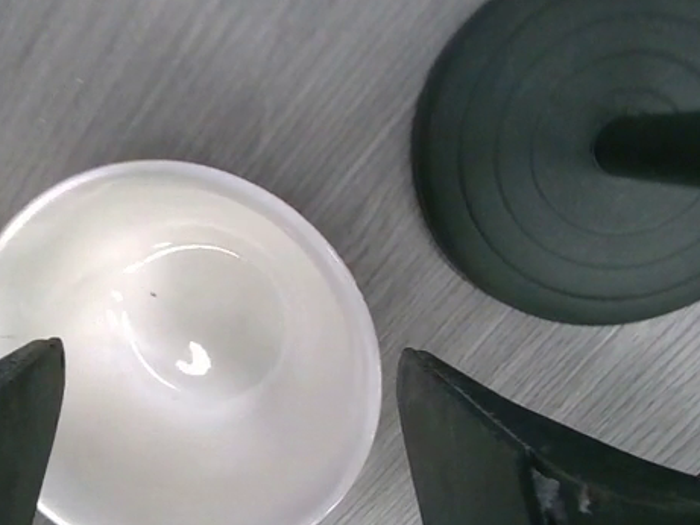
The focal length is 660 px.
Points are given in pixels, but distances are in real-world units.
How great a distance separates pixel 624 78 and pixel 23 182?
19.5 centimetres

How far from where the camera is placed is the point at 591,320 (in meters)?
0.22

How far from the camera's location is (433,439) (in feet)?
0.42

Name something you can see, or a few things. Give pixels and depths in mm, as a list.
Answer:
- cream bowl (199, 317): 229 mm

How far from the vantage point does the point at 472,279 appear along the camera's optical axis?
0.718 feet

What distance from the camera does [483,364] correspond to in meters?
0.23

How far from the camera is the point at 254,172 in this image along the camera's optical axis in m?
0.22

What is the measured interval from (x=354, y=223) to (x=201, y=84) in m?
0.07

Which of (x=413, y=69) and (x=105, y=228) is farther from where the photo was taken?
(x=413, y=69)

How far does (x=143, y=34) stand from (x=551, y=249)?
0.482 feet

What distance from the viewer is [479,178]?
0.21m

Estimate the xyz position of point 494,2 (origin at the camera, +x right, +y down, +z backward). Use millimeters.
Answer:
(40, -75, -201)

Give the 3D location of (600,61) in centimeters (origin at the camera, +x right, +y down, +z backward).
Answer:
(6.9, -5.7, -20.1)

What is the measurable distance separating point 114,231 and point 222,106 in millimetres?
55

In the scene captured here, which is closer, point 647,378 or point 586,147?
point 586,147

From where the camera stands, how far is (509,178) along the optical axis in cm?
20.7

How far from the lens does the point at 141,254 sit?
0.22 m

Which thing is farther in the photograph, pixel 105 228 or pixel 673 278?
pixel 673 278
